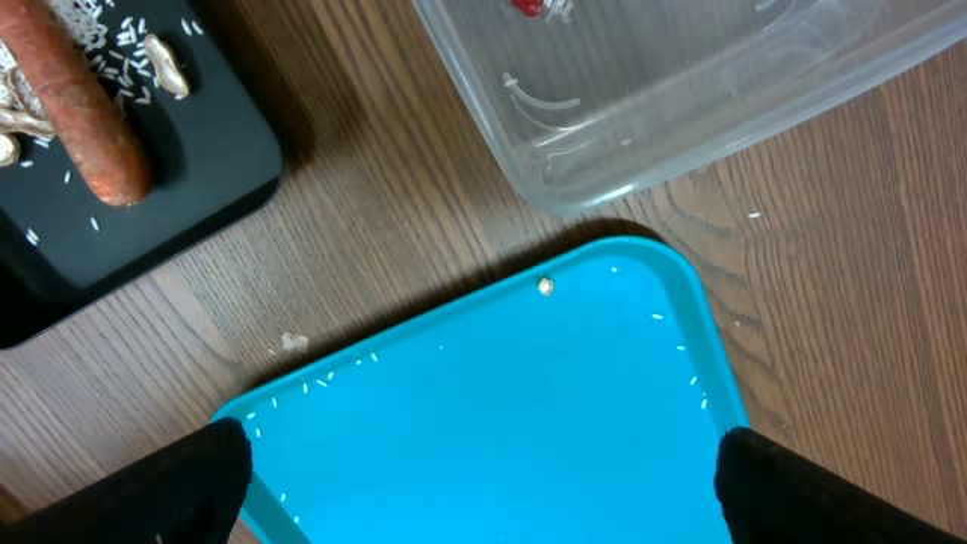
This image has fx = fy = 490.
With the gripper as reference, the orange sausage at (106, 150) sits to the left.
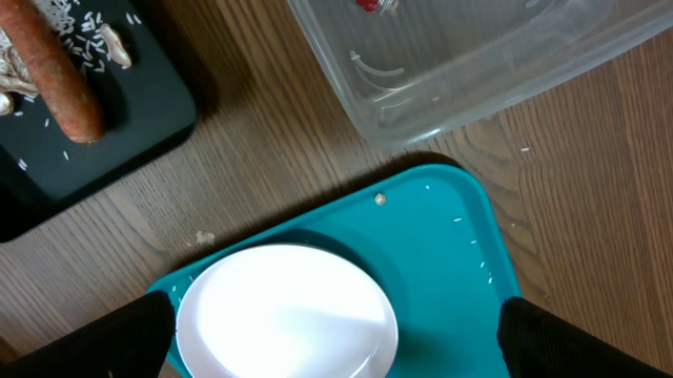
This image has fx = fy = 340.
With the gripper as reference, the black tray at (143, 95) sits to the left.
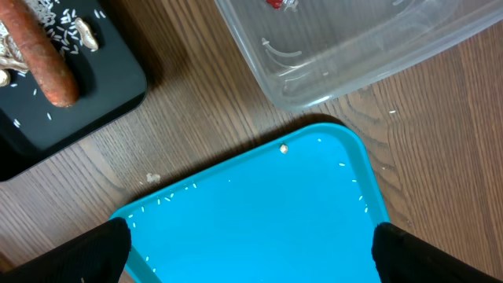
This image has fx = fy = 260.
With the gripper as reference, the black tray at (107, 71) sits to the left.
